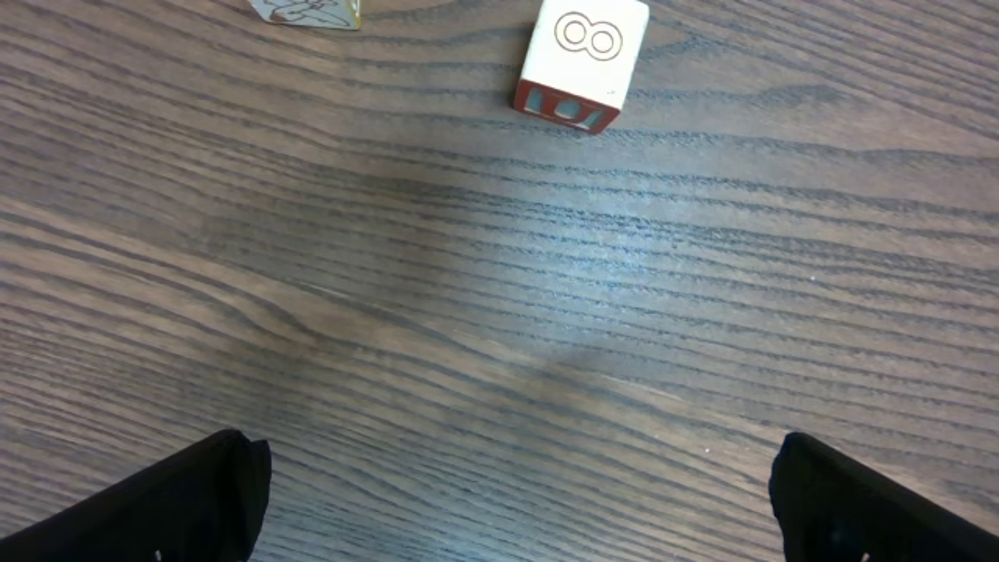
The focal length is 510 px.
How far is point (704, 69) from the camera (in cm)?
17.2
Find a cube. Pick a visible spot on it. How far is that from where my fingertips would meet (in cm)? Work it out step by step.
Where the fingertips would meet: at (496, 462), depth ≈ 9.5 cm
Cube: at (587, 36), depth ≈ 13.9 cm
Forward = object depth − fingertip depth = 13.9 − 9.5 = 4.4 cm
Right of the fingertips ≈ 2.5 cm
Down from the fingertips ≈ -10.1 cm
Total distance = √(forward² + right² + down²) = √(4.4² + 2.5² + (-10.1)²) = 11.3 cm
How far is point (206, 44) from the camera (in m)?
0.164
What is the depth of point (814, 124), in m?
0.175
